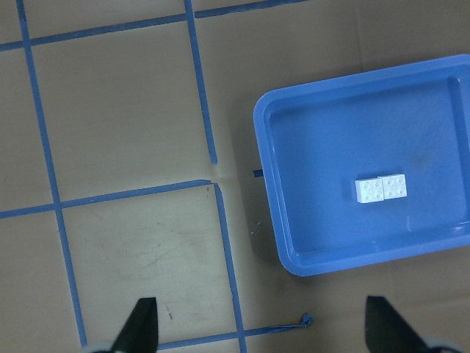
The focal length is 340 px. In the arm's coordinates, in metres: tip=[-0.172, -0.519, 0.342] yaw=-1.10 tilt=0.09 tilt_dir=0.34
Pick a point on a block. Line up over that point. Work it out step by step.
Block: pixel (369, 189)
Where the gripper would land: (244, 211)
Offset right in the picture ≈ 0.181 m
Offset up in the picture ≈ 0.030 m
Picture right, in the arm's axes = (cos(yaw), sin(yaw)) = (cos(-1.10), sin(-1.10)) = (0.454, -0.891)
Picture up, in the arm's axes = (-sin(yaw), cos(yaw)) = (0.891, 0.454)
Move = offset right * picture right + offset up * picture up = 0.181 * (0.454, -0.891) + 0.030 * (0.891, 0.454) = (0.109, -0.148) m
Target = tip + move = (-0.172, -0.519) + (0.109, -0.148) = (-0.063, -0.667) m
Distance to move = sqrt(0.109^2 + (-0.148)^2) = 0.184 m
Lined up before the move (within 0.02 m)? 0.184 >= 0.02, so no
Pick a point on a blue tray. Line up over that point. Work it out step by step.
Blue tray: pixel (328, 134)
Where the gripper would land: (244, 211)
Offset right in the picture ≈ 0.127 m
Offset up in the picture ≈ 0.113 m
Picture right, in the arm's axes = (cos(yaw), sin(yaw)) = (cos(-1.10), sin(-1.10)) = (0.454, -0.891)
Picture up, in the arm's axes = (-sin(yaw), cos(yaw)) = (0.891, 0.454)
Move = offset right * picture right + offset up * picture up = 0.127 * (0.454, -0.891) + 0.113 * (0.891, 0.454) = (0.158, -0.062) m
Target = tip + move = (-0.172, -0.519) + (0.158, -0.062) = (-0.014, -0.581) m
Distance to move = sqrt(0.158^2 + (-0.062)^2) = 0.170 m
Lined up before the move (within 0.02 m)? 0.170 >= 0.02, so no
